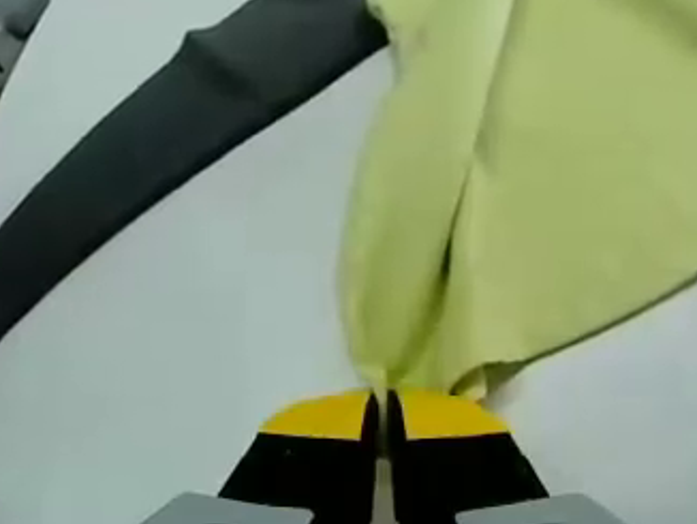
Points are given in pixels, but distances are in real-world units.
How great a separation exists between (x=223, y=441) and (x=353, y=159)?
0.121 m

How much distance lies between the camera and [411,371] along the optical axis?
126 millimetres

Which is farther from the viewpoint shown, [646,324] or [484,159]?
[484,159]

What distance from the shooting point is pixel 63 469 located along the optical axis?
0.149m

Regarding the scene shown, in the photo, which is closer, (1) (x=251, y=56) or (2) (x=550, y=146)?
(2) (x=550, y=146)

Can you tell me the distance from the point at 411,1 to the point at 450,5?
35 millimetres

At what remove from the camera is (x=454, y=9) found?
0.627 ft

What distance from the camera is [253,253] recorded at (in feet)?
0.575

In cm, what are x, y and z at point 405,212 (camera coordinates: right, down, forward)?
(1.8, -1.6, 14.6)

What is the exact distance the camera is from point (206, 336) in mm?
163

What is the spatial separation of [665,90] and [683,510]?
0.540ft

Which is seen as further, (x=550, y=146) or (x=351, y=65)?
(x=351, y=65)

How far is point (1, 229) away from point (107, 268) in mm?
135

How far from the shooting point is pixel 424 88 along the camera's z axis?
0.173m

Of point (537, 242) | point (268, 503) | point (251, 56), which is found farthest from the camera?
point (251, 56)

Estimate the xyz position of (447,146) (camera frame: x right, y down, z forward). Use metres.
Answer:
(0.035, -0.041, 0.154)

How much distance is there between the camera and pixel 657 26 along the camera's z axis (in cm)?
16.5

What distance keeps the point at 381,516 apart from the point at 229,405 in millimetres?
62

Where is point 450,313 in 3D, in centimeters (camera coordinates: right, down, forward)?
(2.9, 1.5, 12.9)

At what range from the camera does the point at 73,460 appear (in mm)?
150

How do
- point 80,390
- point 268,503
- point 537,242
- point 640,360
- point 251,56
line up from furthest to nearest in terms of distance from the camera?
point 251,56 > point 80,390 > point 537,242 > point 640,360 > point 268,503

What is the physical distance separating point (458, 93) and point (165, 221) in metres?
0.142

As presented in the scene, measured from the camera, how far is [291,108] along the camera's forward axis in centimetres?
21.5
